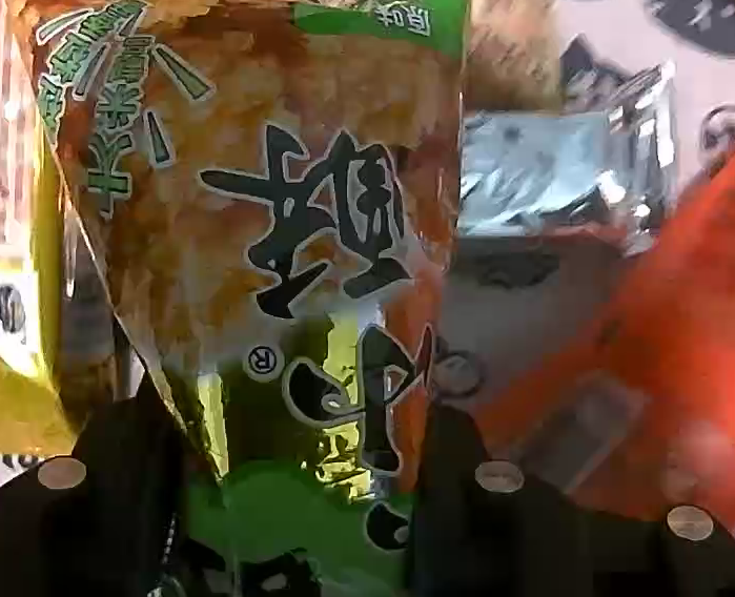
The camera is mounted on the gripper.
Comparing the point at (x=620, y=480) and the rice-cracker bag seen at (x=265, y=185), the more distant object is the point at (x=620, y=480).
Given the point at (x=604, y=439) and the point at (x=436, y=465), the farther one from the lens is the point at (x=604, y=439).
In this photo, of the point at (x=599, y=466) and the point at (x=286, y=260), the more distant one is the point at (x=599, y=466).
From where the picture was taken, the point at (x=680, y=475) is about 12.7 centimeters away.
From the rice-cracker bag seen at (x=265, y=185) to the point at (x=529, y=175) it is 7.5 centimeters.
